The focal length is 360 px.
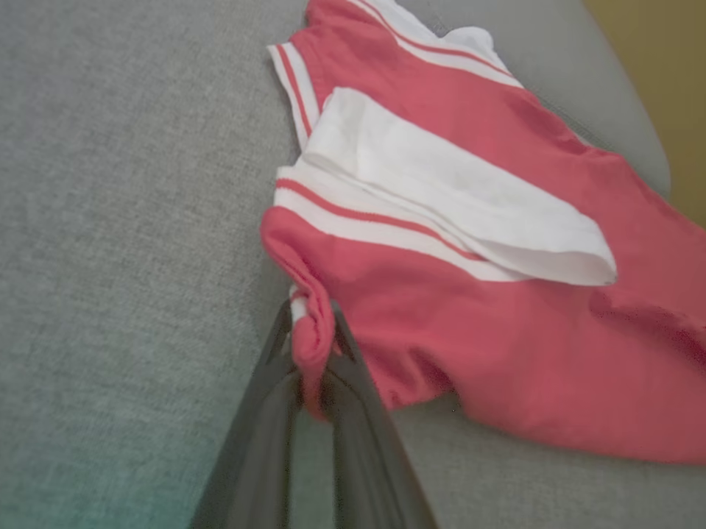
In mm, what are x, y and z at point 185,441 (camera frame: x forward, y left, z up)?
(82, 41, -44)

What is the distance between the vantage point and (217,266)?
0.340ft

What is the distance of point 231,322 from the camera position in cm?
9.9

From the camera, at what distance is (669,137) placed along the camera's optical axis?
2.383 ft

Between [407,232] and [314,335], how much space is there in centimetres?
5.8

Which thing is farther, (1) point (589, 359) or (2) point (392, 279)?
(1) point (589, 359)

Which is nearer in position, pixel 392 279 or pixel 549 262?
pixel 392 279

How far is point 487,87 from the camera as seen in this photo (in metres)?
0.24

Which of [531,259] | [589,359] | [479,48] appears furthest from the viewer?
[479,48]

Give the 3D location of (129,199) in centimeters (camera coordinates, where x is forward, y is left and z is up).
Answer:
(9.8, 6.5, 1.9)

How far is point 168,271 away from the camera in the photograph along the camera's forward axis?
3.76 inches

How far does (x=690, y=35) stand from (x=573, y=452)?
3.304ft

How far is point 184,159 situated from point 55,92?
43 mm

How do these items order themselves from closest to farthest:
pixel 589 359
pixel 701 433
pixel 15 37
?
pixel 15 37, pixel 589 359, pixel 701 433

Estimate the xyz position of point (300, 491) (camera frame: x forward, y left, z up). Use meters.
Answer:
(0.091, 0.014, -0.061)

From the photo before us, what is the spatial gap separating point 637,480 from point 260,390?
0.615ft

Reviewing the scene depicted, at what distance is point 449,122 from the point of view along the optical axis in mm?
200

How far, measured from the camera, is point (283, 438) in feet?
0.20

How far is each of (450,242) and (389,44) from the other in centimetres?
12.2

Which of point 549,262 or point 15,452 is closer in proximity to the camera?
point 15,452

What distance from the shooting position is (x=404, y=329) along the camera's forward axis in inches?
4.51

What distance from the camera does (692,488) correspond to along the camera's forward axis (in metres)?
0.19

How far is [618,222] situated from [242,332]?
269mm
